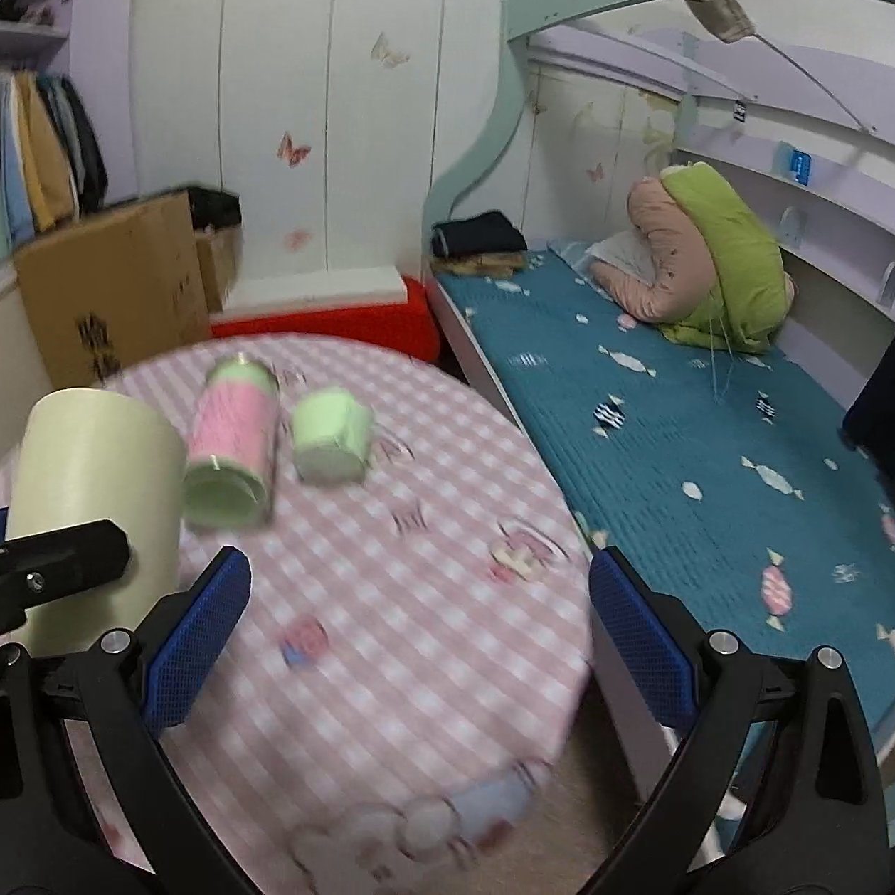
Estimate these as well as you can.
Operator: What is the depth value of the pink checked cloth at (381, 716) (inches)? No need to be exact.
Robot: 7 in.
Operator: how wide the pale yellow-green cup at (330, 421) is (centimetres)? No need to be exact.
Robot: 5 cm.
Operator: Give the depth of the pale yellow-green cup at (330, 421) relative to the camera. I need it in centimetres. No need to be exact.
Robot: 29 cm.
